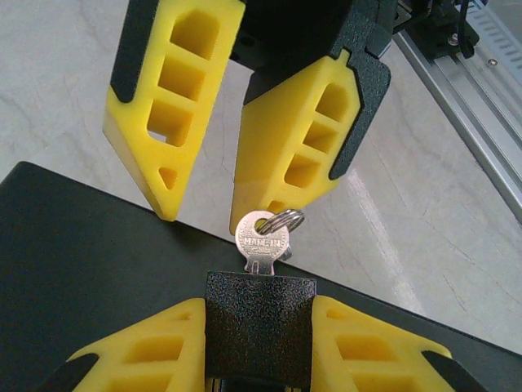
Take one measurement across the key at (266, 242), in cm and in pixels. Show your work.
Real size ≈ 1.6 cm
Endpoints: (236, 242), (289, 242)
Size in pixels = 289 − 236 = 53 px
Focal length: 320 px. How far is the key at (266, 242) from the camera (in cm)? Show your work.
Depth = focal length × real size ÷ size in pixels = 320 × 1.6 ÷ 53 = 9.7 cm
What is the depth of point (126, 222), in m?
0.113
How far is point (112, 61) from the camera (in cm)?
37.6
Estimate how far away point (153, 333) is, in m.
0.071
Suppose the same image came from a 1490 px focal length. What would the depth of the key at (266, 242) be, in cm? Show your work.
Depth = focal length × real size ÷ size in pixels = 1490 × 1.6 ÷ 53 = 45.0 cm
